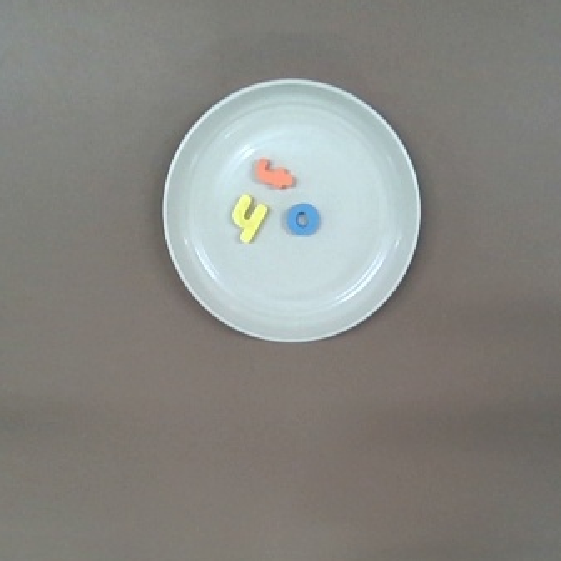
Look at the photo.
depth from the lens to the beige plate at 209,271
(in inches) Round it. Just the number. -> 21
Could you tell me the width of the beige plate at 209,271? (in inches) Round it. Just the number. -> 8
